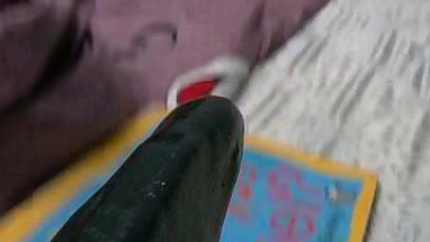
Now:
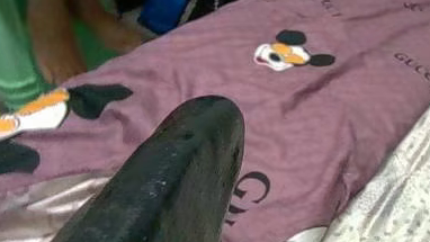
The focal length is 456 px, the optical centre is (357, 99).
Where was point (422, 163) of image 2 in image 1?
[342, 26]
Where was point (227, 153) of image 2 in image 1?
on the gripper
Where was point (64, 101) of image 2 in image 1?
out of view
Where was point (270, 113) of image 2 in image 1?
out of view
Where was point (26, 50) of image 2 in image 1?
out of view
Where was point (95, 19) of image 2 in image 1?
out of view
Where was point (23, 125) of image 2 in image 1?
out of view
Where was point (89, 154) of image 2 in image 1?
out of view
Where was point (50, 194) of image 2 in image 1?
out of view
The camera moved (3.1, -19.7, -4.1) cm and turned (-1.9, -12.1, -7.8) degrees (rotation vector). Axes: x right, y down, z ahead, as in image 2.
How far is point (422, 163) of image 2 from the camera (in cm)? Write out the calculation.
In image 1: (342, 26)
Lens distortion: small
With the camera's turn undone = (342, 26) rotated by (1.9, 12.1, 7.8) degrees = (451, 14)
Disparity in y = 14 - 163 = -149 px
Pixels from centre = 14 - 99 = -85 px
Depth = (focal length × move down - pixels from centre × move ahead) / disparity = (456 × (-19.7) - (-85) × (-4.1)) / (-149) = (-8983.2 - 348.5) / (-149) = -9331.7 / (-149) = 62.6 cm
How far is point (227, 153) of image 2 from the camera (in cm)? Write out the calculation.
In image 1: it moves with the camera, so can't triangulate
Depth by eye ≈ 9.2 cm
